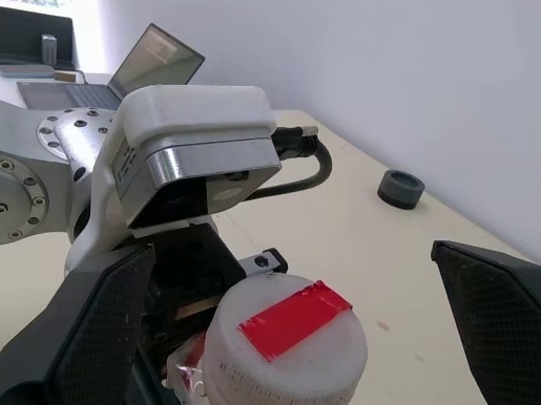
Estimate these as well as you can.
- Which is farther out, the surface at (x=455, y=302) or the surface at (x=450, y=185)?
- The surface at (x=450, y=185) lies farther out.
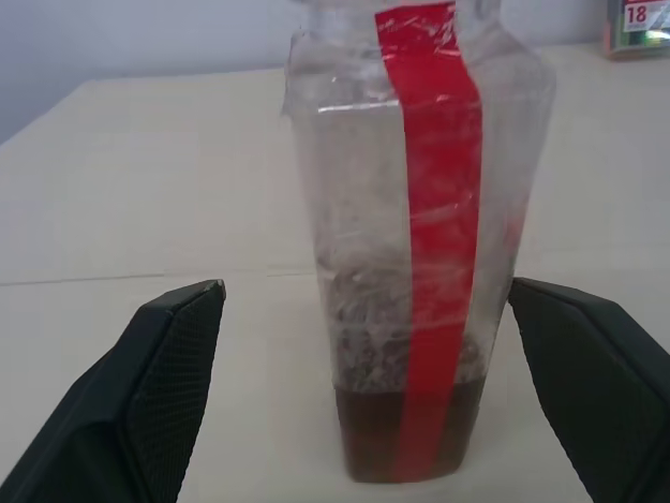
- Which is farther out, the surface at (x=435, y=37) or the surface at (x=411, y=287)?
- The surface at (x=411, y=287) lies farther out.
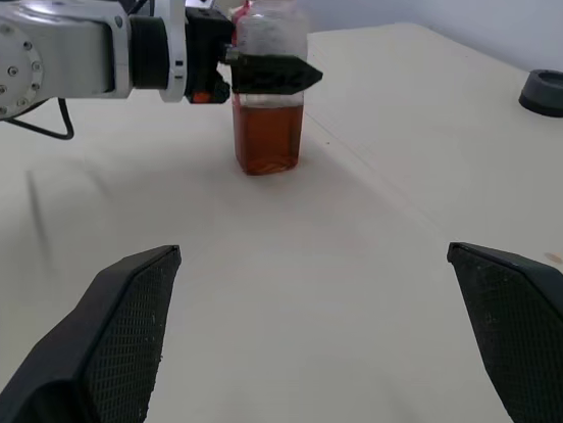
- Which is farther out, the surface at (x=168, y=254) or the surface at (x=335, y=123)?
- The surface at (x=335, y=123) lies farther out.
